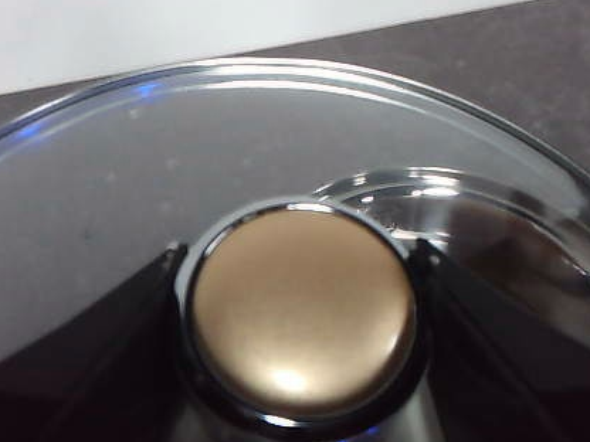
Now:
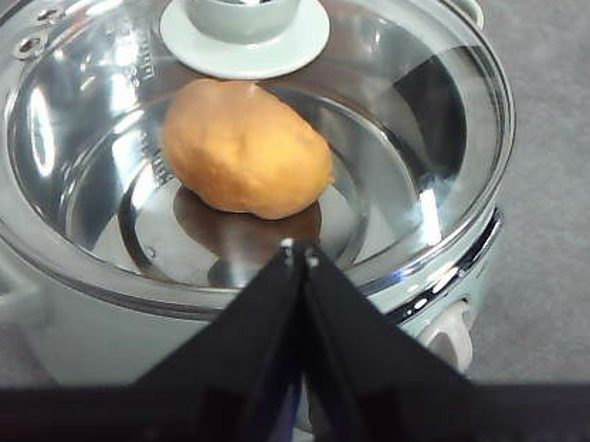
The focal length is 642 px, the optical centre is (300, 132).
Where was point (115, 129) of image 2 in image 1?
hidden
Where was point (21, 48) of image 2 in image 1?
hidden
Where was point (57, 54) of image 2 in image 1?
hidden
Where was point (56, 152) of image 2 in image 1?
hidden
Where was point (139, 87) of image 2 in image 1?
hidden
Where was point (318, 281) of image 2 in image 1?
on the gripper
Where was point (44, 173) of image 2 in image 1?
hidden
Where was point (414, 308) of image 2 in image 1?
out of view
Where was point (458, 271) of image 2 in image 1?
out of view
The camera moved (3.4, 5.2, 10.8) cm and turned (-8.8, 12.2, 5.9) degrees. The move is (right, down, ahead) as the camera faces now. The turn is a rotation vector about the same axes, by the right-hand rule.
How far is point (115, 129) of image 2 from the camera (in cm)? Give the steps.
In image 1: hidden, so can't triangulate
Depth by eye ~ 35.4 cm
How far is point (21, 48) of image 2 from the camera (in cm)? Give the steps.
In image 1: hidden, so can't triangulate
Depth by eye ~ 30.8 cm
